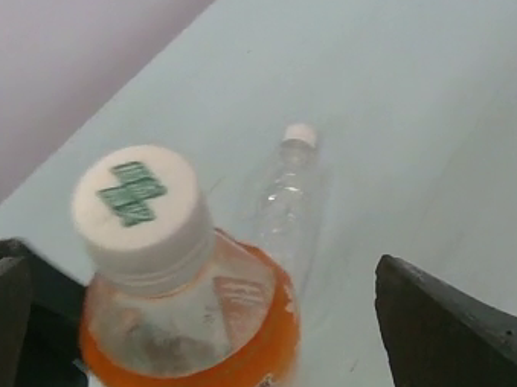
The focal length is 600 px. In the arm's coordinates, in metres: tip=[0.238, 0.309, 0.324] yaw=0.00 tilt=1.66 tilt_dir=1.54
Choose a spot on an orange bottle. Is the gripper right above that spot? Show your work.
Orange bottle: at (189, 329)
Where the gripper would land: (200, 270)
Gap right in the image ~ -0.013 m
Gap up in the image ~ -0.002 m
Image right, in the arm's axes = (cos(yaw), sin(yaw)) = (cos(0.00), sin(0.00)) = (1.000, 0.000)
Image up, in the arm's axes = (-sin(yaw), cos(yaw)) = (0.000, 1.000)
Move = gap right * image right + gap up * image up = -0.013 * (1.000, 0.000) + (-0.002) * (0.000, 1.000) = (-0.013, -0.002) m
Goal = tip + move = (0.238, 0.309) + (-0.013, -0.002) = (0.225, 0.307) m
Length of the move = sqrt((-0.013)**2 + (-0.002)**2) = 0.013 m
Lined up (within 0.02 m)? 0.013 < 0.02, so yes
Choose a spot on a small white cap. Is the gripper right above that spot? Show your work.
Small white cap: at (298, 131)
Where the gripper would land: (200, 270)
Gap right in the image ~ -0.014 m (measured in the arm's xy plane; from this camera angle, the point appears right of the landing spot)
Gap up in the image ~ 0.343 m
Image right, in the arm's axes = (cos(yaw), sin(yaw)) = (cos(0.00), sin(0.00)) = (1.000, 0.000)
Image up, in the arm's axes = (-sin(yaw), cos(yaw)) = (0.000, 1.000)
Move = gap right * image right + gap up * image up = -0.014 * (1.000, 0.000) + 0.343 * (0.000, 1.000) = (-0.014, 0.343) m
Goal = tip + move = (0.238, 0.309) + (-0.014, 0.343) = (0.224, 0.652) m
Length of the move = sqrt((-0.014)**2 + 0.343**2) = 0.343 m
Lined up (within 0.02 m)? 0.343 >= 0.02, so no
